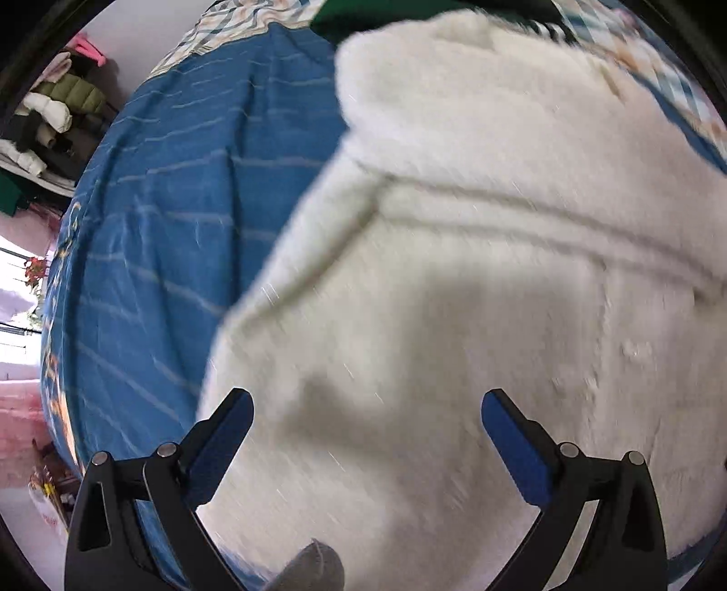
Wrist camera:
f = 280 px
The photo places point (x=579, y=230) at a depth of 13.2 cm.
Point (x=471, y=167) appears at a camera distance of 15.2 cm.
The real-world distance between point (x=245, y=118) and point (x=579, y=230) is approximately 29.5 cm.
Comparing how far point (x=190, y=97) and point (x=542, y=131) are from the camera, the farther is point (x=190, y=97).
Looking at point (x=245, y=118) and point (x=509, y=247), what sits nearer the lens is point (x=509, y=247).
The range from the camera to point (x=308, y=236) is 15.7 cm.
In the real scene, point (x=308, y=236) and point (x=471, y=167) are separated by 11.0 cm, point to point.
